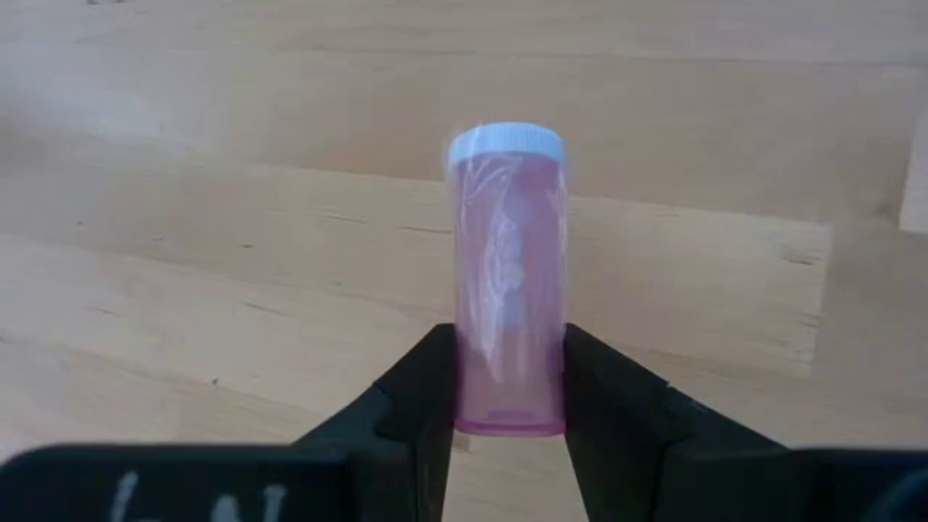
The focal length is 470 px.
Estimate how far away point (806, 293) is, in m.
0.14
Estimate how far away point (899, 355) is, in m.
0.13
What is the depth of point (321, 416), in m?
0.18
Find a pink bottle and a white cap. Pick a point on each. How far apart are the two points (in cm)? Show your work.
Pink bottle: at (508, 174), depth ≈ 9.7 cm
White cap: at (508, 137), depth ≈ 9.8 cm
Difference in the image plane ≈ 0.8 cm
Depth difference = 9.8 − 9.7 = 0.1 cm
Distance = √(difference in the image plane² + depth difference²) = √(0.8² + 0.1²) = 0.8 cm
